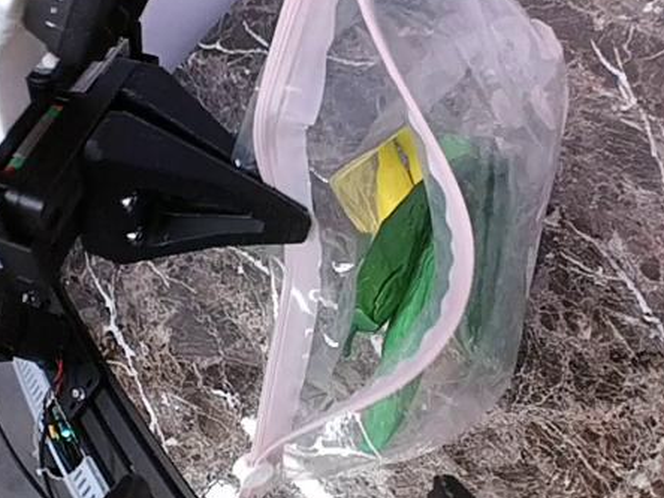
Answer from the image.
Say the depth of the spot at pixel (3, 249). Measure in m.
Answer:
0.142 m.
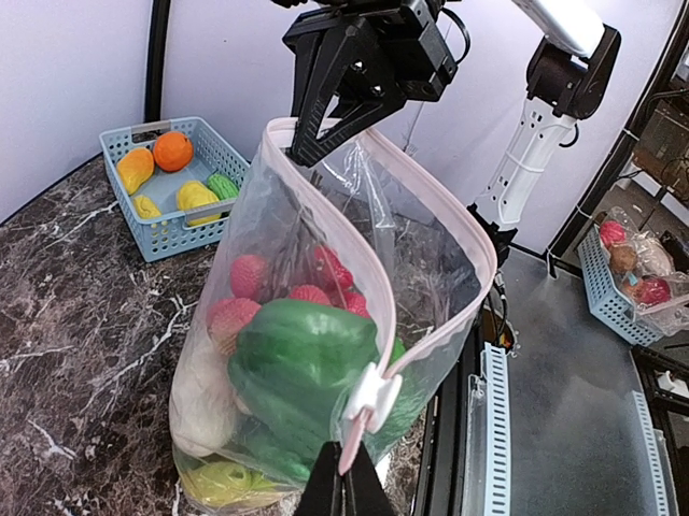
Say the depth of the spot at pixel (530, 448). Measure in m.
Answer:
0.402 m.
